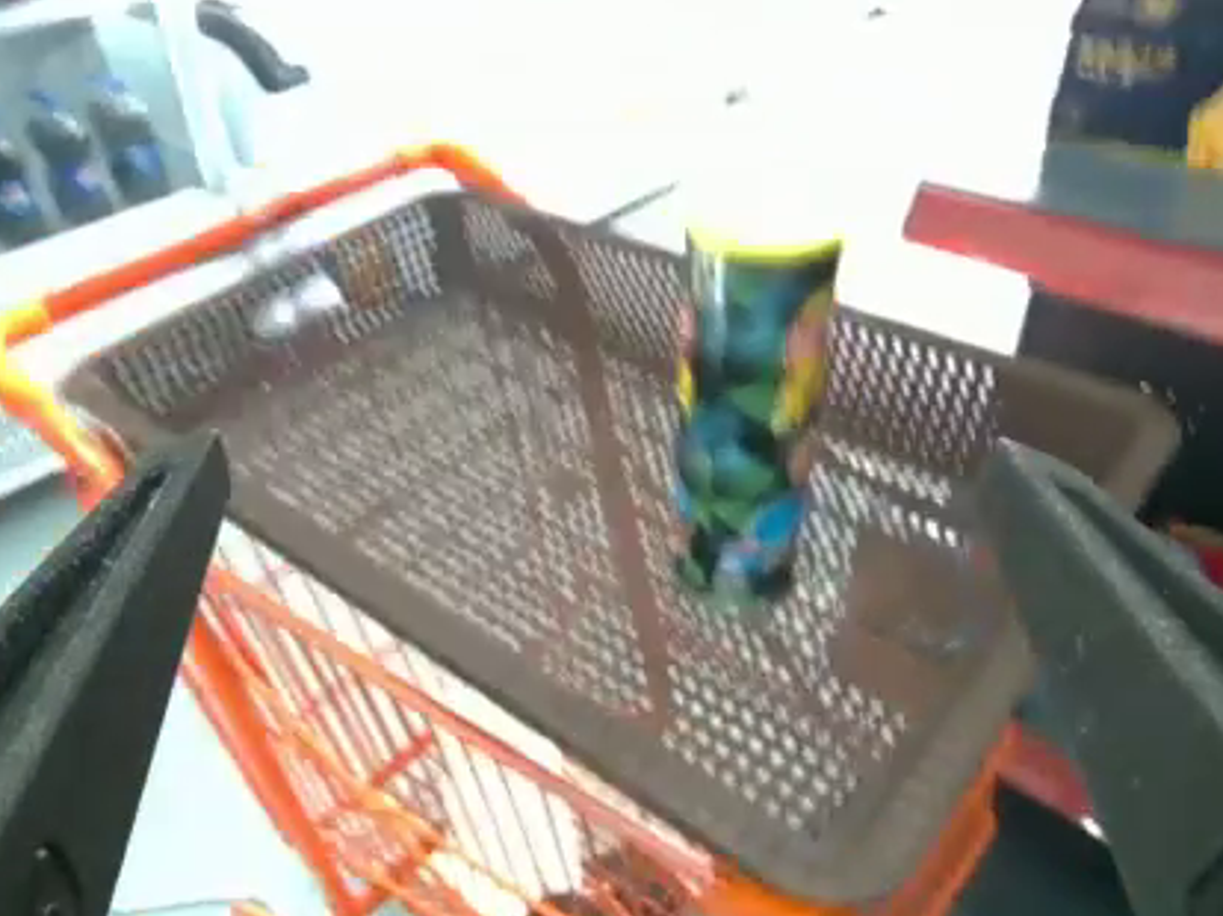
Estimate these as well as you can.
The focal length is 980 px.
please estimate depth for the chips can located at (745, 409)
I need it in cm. 43.1 centimetres
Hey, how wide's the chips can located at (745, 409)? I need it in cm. 5.6 centimetres
